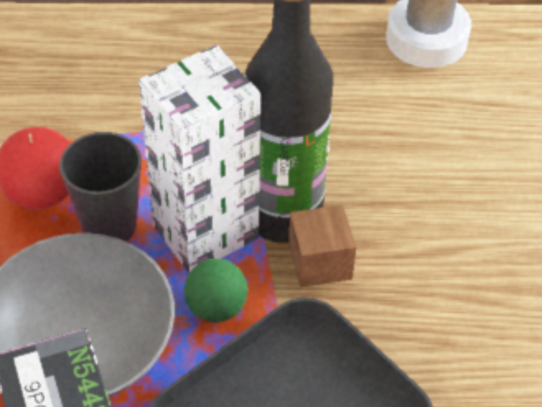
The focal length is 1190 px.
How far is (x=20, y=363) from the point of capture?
32.33 inches

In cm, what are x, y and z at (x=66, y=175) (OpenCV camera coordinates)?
(-18.7, -2.5, 108.1)

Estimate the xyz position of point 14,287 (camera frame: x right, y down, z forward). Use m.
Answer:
(-0.232, 0.076, 1.069)

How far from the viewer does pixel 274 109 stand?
0.993 metres

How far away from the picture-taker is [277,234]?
1.125 meters

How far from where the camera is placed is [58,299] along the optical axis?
3.559 ft

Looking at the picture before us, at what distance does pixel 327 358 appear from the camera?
105.4cm

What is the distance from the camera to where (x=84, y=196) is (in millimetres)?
1055

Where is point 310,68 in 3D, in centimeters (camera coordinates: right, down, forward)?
(3.3, -11.1, 97.9)

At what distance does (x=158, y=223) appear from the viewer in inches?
44.22

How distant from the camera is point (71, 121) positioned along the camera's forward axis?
48.38 inches

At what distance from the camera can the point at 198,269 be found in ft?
3.447
